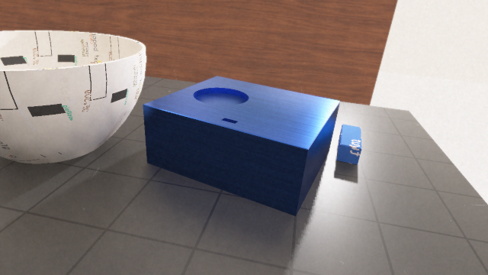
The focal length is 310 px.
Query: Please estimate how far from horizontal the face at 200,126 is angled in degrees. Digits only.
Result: 90
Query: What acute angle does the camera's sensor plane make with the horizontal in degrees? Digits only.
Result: 64
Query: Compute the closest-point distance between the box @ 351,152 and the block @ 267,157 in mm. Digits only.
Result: 8
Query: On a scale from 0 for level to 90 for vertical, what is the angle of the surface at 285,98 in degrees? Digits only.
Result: 0
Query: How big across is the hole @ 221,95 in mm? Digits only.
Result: 51
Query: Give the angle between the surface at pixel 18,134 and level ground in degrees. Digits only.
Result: 65
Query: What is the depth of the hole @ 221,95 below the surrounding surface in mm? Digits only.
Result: 6
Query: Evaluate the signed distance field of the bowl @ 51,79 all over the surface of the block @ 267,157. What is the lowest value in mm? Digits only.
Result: 17
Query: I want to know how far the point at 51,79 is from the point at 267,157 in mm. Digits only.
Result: 150
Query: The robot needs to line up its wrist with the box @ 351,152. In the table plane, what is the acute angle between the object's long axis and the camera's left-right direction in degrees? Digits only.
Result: 72
